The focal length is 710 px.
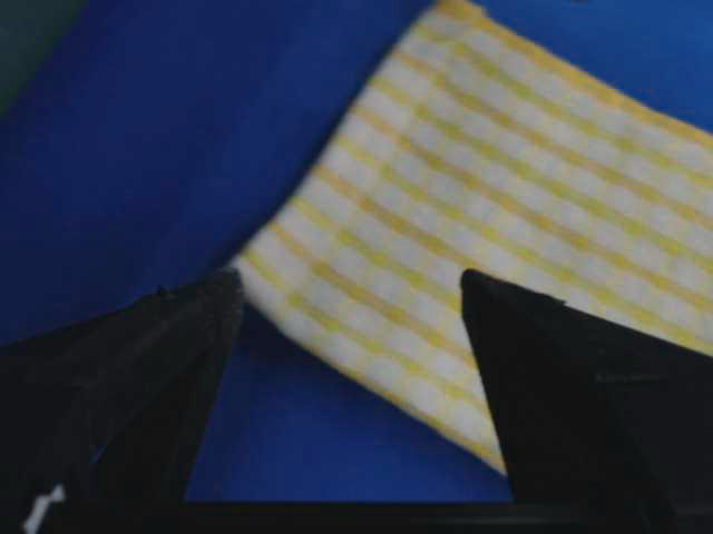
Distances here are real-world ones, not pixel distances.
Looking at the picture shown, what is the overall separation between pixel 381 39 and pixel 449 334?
0.361 ft

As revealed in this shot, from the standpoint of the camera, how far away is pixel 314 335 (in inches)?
8.43

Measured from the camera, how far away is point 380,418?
0.708 ft

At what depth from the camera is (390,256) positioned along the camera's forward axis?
0.736 feet

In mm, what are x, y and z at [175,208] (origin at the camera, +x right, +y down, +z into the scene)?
(-55, -18, 235)

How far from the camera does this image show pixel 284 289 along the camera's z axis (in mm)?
217

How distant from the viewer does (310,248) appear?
22.3 centimetres

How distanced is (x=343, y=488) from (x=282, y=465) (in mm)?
20

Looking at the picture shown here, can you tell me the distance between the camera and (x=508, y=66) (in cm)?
24.4

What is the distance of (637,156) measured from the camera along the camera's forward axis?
0.235 m

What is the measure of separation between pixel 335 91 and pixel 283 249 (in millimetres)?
63

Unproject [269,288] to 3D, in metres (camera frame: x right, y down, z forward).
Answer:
(-0.022, 0.008, 0.216)

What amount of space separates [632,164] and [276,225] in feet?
0.391

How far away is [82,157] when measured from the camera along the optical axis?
241 millimetres

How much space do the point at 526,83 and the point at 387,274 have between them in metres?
0.084

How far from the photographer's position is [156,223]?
234 mm

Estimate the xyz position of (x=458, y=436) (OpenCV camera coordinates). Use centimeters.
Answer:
(3.4, 5.0, 20.5)

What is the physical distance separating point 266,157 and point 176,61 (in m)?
0.050
